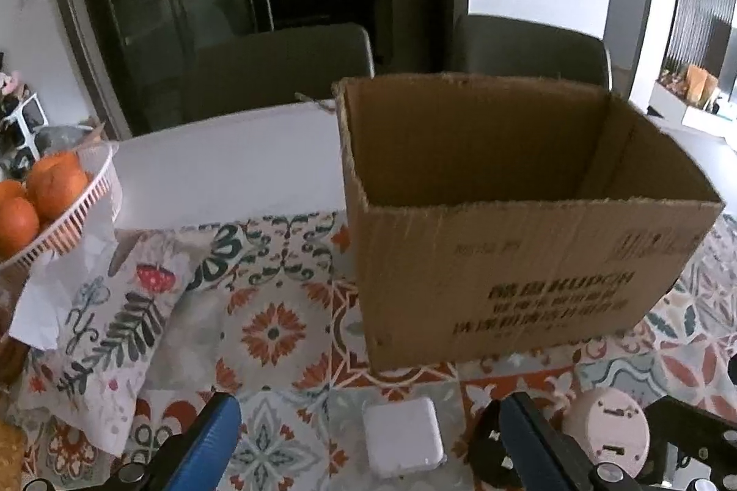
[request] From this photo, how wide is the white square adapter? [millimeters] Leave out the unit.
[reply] 44
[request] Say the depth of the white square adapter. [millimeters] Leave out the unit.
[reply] 207
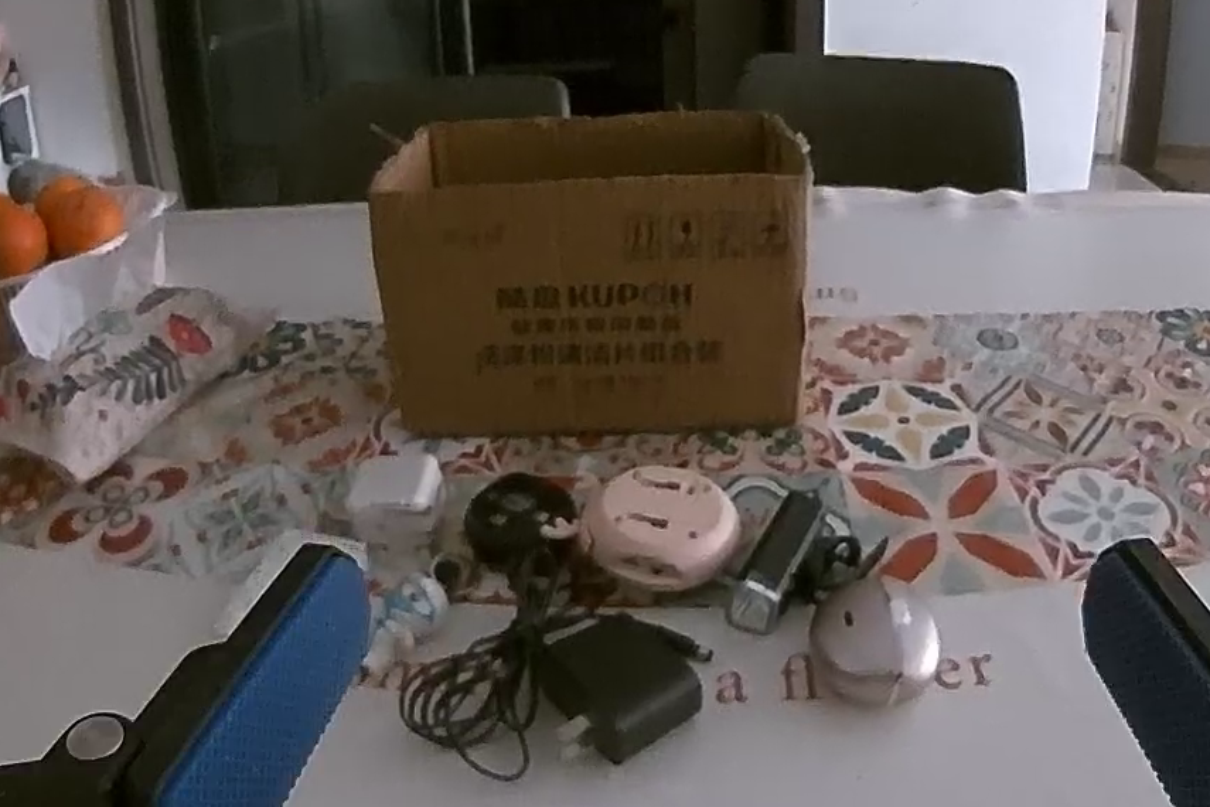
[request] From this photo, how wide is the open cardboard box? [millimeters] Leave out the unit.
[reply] 229
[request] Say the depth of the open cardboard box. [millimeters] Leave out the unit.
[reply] 451
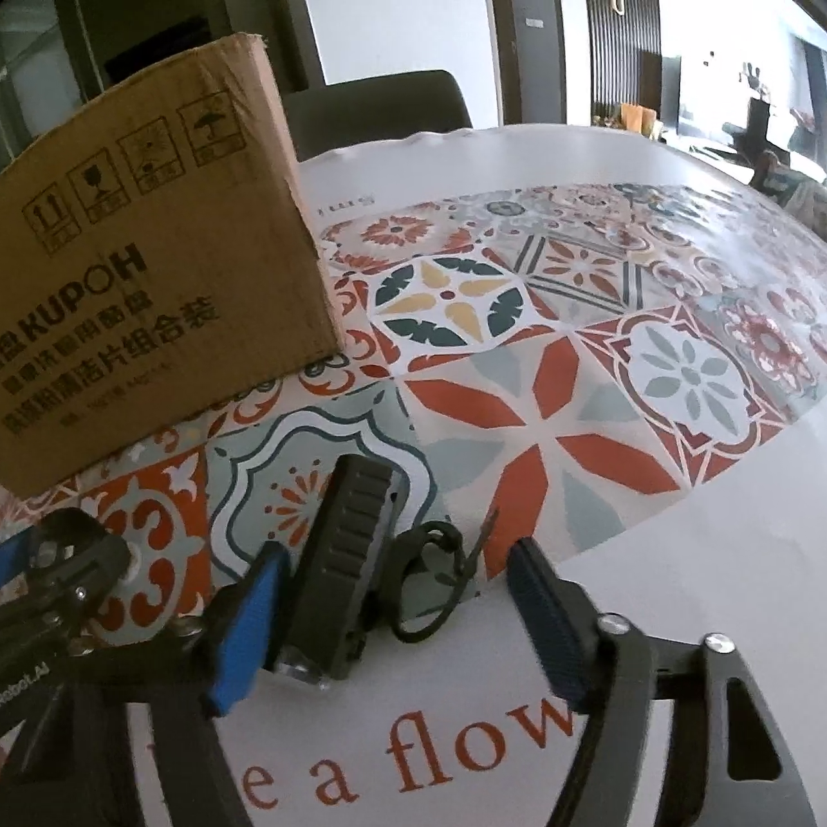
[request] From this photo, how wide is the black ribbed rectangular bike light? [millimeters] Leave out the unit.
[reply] 23
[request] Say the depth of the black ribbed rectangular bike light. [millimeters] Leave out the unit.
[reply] 103
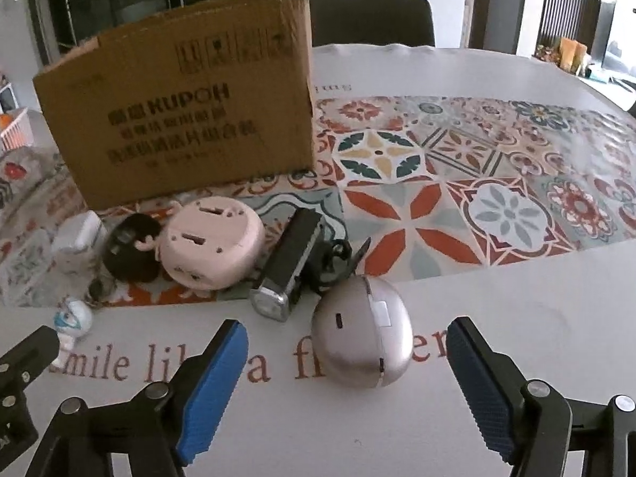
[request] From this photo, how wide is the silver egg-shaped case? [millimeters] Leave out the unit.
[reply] 51
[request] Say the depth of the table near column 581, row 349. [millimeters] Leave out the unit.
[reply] 165
